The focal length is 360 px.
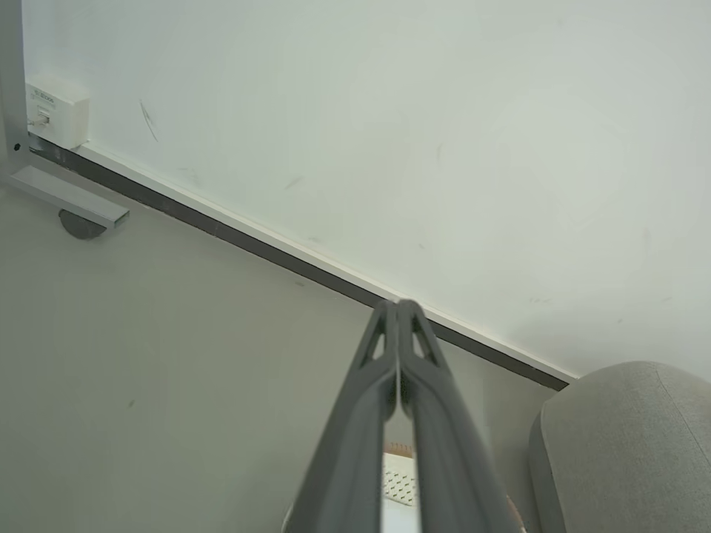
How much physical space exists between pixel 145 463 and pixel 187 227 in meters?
0.457

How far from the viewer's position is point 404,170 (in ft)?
2.096

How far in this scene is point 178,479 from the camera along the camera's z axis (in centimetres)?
45.3

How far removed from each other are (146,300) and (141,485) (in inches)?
11.27

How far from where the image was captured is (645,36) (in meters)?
0.470

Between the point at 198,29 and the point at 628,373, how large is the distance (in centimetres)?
86.3

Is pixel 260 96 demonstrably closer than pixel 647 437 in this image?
No

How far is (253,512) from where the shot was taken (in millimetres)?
456

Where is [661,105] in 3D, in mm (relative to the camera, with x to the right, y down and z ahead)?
(470, -251, 511)

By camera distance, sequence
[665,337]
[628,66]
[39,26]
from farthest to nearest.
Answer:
[665,337], [39,26], [628,66]

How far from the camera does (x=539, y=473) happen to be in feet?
1.951

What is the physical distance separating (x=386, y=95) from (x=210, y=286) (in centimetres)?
45.6

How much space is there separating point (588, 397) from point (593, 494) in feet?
0.500

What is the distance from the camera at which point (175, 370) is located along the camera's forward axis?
0.551m

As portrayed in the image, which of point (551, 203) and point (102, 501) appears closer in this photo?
point (102, 501)

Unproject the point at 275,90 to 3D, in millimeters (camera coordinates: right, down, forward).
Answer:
(-126, -282, 600)

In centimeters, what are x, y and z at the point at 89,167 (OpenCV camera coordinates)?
(-49.6, -18.5, 71.3)

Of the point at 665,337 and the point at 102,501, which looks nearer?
the point at 102,501

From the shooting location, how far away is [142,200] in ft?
2.453

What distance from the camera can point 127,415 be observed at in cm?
48.1

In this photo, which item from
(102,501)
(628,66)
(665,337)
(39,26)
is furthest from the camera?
(665,337)

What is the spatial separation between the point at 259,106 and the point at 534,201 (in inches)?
19.74

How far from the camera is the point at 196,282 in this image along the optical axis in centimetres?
68.2
